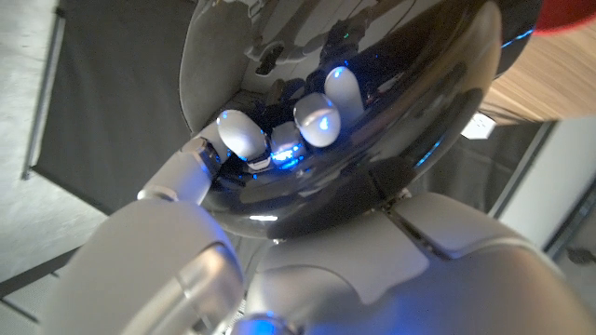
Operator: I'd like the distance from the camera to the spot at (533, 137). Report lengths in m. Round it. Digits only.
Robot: 0.60
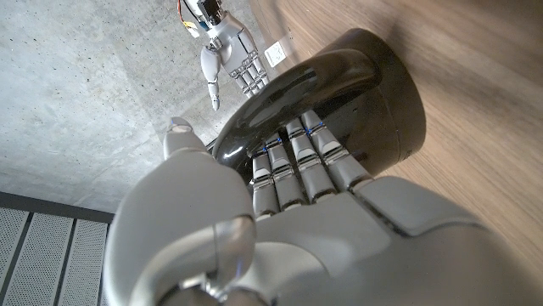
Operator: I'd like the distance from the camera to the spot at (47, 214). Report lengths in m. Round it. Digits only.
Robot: 1.11
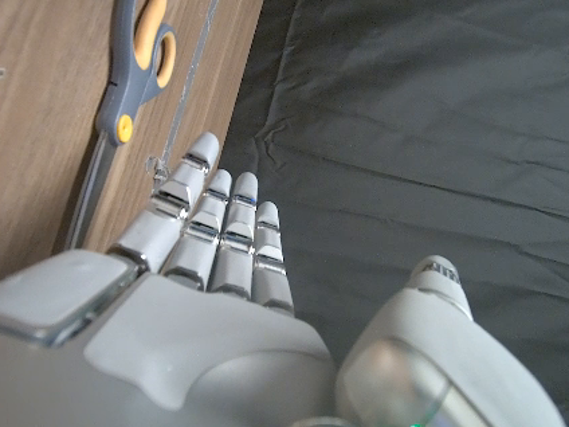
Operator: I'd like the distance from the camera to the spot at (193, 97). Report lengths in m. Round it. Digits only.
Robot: 0.35
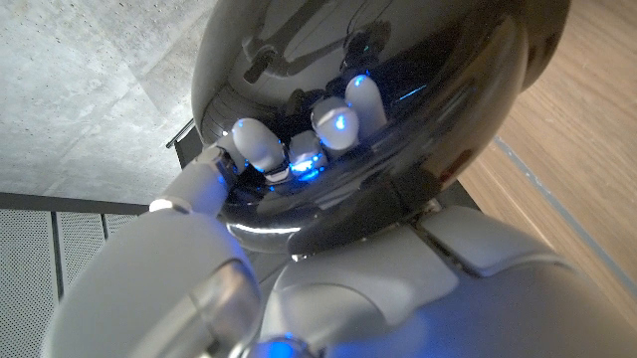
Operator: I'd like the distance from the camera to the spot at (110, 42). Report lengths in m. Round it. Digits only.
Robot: 0.75
